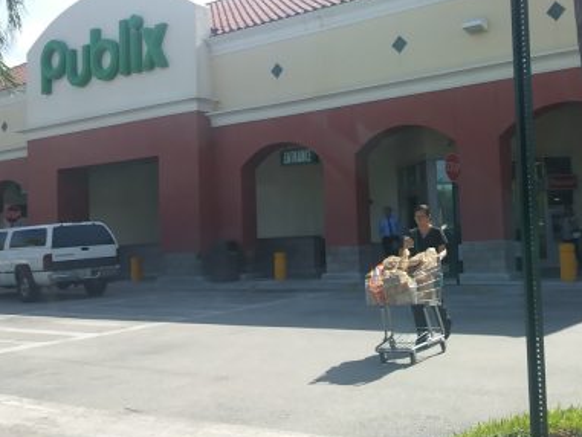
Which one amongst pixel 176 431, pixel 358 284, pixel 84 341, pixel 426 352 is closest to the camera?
pixel 176 431

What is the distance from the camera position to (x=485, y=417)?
22.6 ft

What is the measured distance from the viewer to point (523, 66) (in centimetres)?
537

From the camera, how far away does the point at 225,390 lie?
8.84 m

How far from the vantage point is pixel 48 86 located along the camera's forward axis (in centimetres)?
2804

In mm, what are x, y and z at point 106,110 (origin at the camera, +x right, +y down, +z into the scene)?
(-6006, -3517, 26284)

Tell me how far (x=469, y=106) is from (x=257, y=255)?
876cm

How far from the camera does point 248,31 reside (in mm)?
23345

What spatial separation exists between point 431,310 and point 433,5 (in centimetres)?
1086

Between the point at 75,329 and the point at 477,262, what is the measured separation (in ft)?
29.6

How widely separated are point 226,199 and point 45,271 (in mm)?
5698

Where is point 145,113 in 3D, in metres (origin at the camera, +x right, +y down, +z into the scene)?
(-4.52, -3.27, 25.10)

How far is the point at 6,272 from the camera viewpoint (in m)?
22.0

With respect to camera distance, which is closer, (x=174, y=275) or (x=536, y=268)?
(x=536, y=268)

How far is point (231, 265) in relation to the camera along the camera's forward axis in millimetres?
23184

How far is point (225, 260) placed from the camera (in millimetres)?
23222

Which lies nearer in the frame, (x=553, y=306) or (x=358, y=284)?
(x=553, y=306)

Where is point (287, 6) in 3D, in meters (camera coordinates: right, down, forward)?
(-0.09, -6.43, 24.07)

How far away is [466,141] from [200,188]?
8.46 m

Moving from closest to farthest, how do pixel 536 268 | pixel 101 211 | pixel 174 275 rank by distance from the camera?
pixel 536 268 < pixel 174 275 < pixel 101 211

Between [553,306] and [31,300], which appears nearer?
[553,306]

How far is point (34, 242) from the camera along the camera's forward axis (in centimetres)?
2140

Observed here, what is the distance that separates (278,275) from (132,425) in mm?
14941
